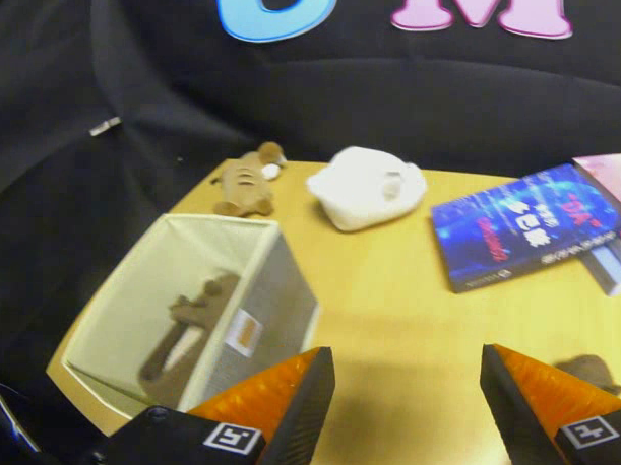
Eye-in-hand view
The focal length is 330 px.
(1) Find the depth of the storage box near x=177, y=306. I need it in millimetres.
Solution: 435 millimetres
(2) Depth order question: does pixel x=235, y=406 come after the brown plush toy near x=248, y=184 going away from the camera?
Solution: no
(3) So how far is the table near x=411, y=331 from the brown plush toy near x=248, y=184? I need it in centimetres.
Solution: 47.6 centimetres
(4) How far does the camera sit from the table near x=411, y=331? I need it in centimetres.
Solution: 40.1 centimetres
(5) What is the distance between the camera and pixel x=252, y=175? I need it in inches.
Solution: 28.6 inches
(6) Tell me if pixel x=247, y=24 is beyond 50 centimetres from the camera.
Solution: yes
